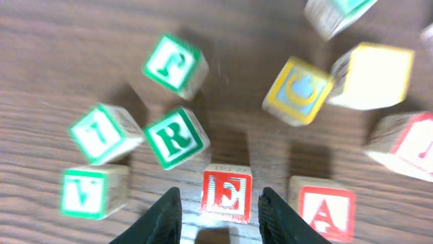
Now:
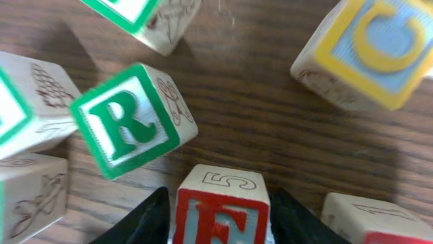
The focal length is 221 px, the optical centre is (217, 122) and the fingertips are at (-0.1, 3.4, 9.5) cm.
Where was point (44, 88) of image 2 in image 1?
[125, 123]
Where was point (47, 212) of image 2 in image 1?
[120, 198]
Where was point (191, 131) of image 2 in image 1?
[207, 142]
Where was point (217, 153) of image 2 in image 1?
[223, 156]
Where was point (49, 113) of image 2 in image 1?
[130, 136]
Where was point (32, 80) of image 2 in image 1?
[120, 119]
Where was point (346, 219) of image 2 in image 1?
[297, 186]
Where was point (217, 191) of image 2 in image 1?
[224, 171]
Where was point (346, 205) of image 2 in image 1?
[298, 180]
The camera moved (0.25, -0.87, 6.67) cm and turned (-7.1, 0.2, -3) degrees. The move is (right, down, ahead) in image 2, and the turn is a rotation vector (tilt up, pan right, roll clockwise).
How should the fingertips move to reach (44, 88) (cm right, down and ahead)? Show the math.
Match in image 1: (125, 123)
Lens distortion: small
With the camera's turn undone = (125, 123) rotated by (7.1, -0.2, 3) degrees = (124, 91)
Disparity in x = 124 − 44 = 80 px
Pixels from centre = 124 − 217 = -93 px
Depth = (focal length × move right − pixels from centre × move ahead) ÷ disparity = (221 × 0.25 − (-93) × 6.67) ÷ 80 = (55.25 − (-620.31)) ÷ 80 = 675.56 ÷ 80 = 8.4 cm
Right of the camera = (x − centre x) × depth ÷ focal length = (44 − 217) × 8.4 ÷ 221 = -6.6 cm
Down from the camera = (y − centre y) × depth ÷ focal length = (88 − 122) × 8.4 ÷ 221 = -1.3 cm
From the fingertips = (right, down, depth) − fingertips = (-6.6, -1.3, 8.4) − (-0.1, 3.4, 9.5) = (-6.5, -4.7, -1.1) cm
Is that point where the fingertips would close? no
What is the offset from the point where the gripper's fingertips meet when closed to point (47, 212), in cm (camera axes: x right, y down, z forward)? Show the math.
Match in image 1: (120, 198)
Lens distortion: small
With the camera's turn undone = (120, 198) rotated by (7.1, -0.2, 3) degrees = (119, 164)
Disparity in x = 119 − 47 = 72 px
Pixels from centre = 119 − 217 = -98 px
Depth = (focal length × move right − pixels from centre × move ahead) ÷ disparity = (221 × 0.25 − (-98) × 6.67) ÷ 72 = (55.25 − (-653.66)) ÷ 72 = 708.91 ÷ 72 = 9.8 cm
Right of the camera ≈ -7.7 cm
Down from the camera ≈ 4.1 cm
From the fingertips = (right, down, depth) − fingertips = (-7.7, 4.1, 9.8) − (-0.1, 3.4, 9.5) = (-7.6, 0.7, 0.3) cm
Is that point where the fingertips would close? no
